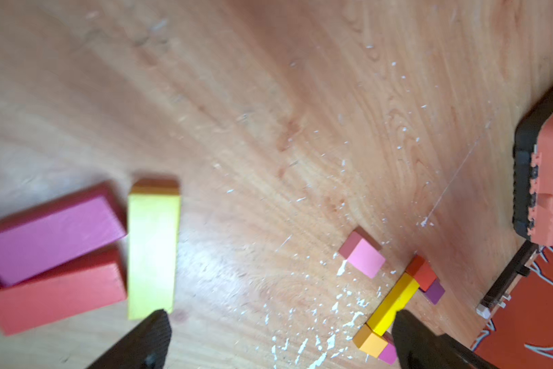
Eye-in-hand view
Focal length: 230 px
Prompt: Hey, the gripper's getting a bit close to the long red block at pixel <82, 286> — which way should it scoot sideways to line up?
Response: left

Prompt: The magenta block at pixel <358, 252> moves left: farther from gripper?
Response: no

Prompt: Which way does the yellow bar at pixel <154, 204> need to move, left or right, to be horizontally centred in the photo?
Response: right

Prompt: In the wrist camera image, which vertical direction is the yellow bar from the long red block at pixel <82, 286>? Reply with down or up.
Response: up

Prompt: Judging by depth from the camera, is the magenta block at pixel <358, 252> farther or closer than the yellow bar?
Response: farther

